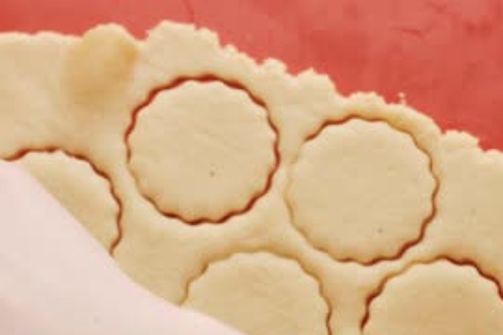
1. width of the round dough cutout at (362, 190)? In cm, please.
5.4 cm, roughly.
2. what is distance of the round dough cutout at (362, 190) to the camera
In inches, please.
I'd estimate 23.7 in.
